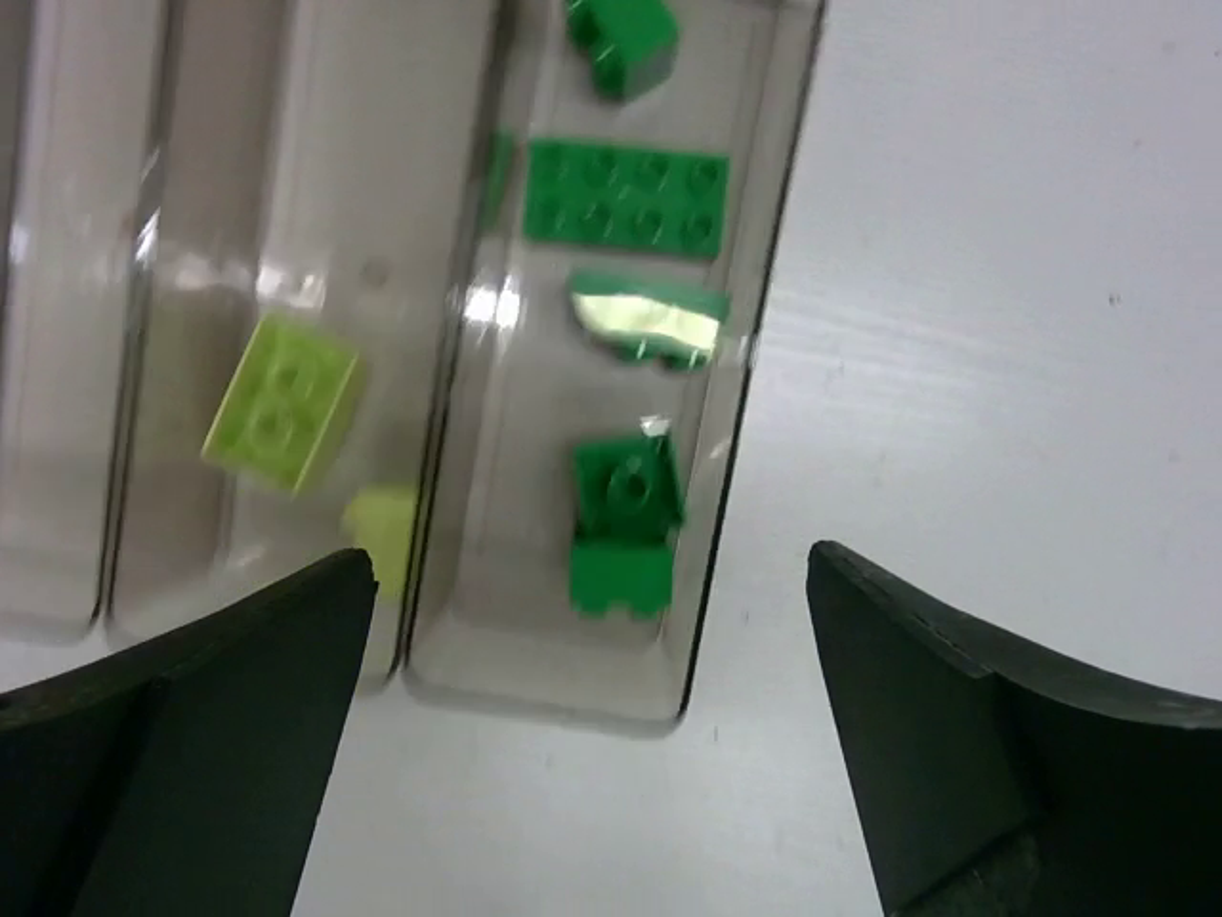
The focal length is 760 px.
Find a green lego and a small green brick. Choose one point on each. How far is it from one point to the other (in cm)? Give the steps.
Green lego: at (638, 199), depth: about 23.2 cm
Small green brick: at (631, 495), depth: about 23.6 cm
Gap in the image plane: about 9.1 cm
Depth gap = 23.6 - 23.2 = 0.4 cm
Distance = sqrt(gap in the image plane^2 + depth gap^2) = sqrt(9.1^2 + 0.4^2) = 9.1 cm
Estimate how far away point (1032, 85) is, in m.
0.245
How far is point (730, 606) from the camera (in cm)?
26.3
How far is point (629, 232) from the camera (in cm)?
23.5
